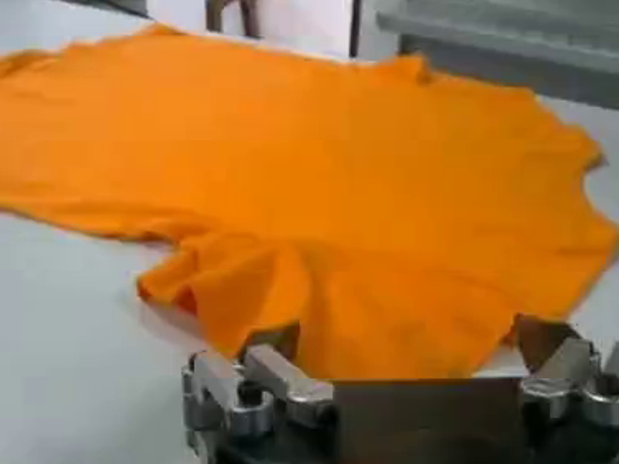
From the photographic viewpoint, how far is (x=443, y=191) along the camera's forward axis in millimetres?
385

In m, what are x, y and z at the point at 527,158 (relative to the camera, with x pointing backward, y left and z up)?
(-0.438, -0.185, 0.062)

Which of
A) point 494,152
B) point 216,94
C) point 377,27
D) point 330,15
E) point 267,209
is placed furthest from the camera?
point 330,15

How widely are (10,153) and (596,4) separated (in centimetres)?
151.6

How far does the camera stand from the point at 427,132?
0.484 m

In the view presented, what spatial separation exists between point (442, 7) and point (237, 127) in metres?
1.173

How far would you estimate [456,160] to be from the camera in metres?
0.432

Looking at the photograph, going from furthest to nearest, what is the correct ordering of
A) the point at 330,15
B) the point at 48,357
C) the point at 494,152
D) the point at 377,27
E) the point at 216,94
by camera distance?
the point at 330,15 > the point at 377,27 > the point at 216,94 > the point at 494,152 > the point at 48,357

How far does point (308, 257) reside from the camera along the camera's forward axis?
0.308 meters

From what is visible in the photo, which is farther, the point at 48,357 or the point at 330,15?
the point at 330,15

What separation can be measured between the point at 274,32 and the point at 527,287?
6.668ft

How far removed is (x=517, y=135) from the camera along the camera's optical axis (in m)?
0.484

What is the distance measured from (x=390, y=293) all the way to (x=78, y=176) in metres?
0.228

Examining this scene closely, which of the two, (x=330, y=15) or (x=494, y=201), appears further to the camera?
(x=330, y=15)

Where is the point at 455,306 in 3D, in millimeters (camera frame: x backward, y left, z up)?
(-274, -75, -39)

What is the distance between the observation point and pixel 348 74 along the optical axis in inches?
24.58

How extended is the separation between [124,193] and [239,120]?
149 millimetres

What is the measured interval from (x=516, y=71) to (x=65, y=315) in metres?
1.560

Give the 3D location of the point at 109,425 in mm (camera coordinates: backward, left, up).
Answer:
(-222, 74, -73)

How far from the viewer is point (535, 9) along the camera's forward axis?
147.3 centimetres

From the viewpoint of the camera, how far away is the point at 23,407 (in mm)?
230

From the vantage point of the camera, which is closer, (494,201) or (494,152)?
(494,201)

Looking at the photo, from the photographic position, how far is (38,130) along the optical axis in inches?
17.60
